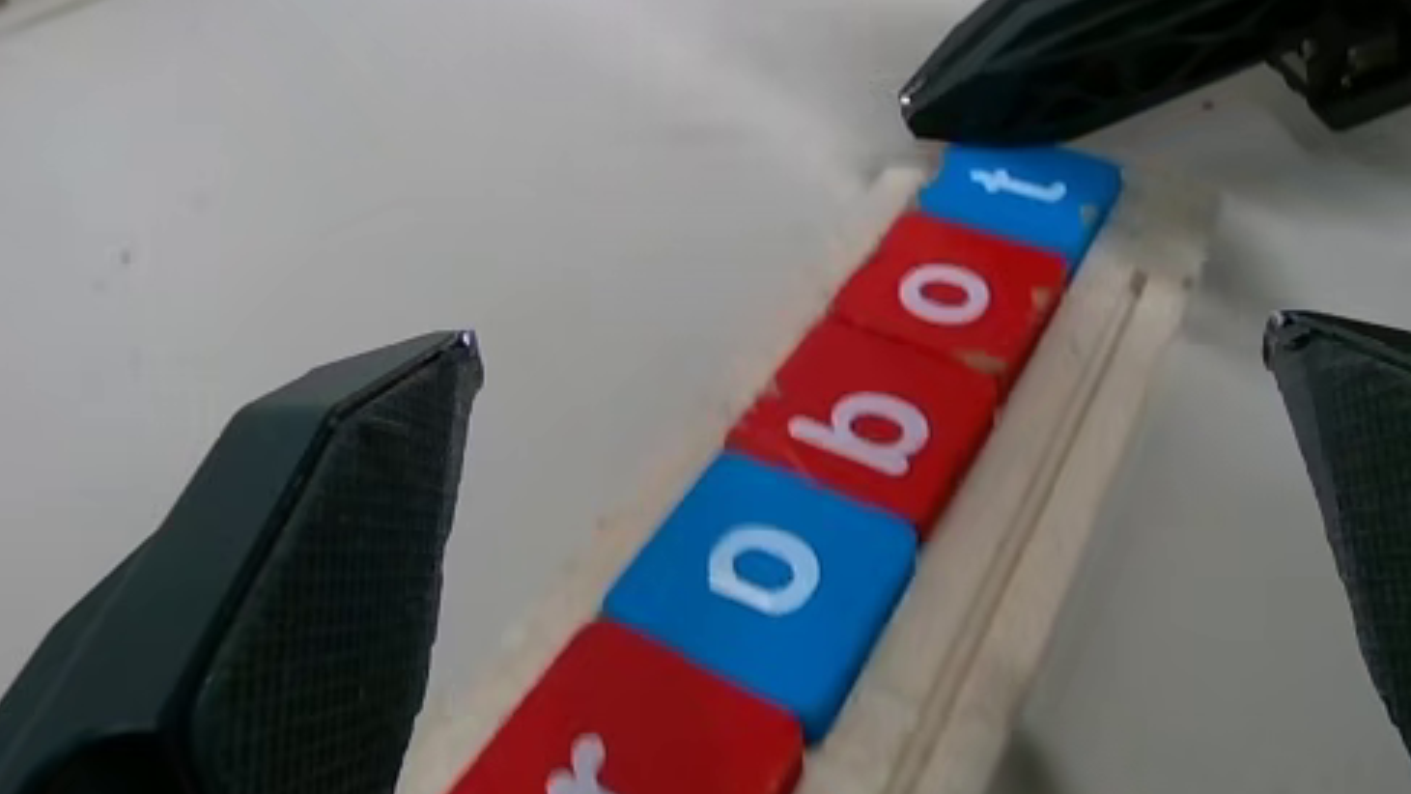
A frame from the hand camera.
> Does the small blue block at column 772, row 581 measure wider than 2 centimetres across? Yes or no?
yes
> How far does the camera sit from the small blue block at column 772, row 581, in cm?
14.0
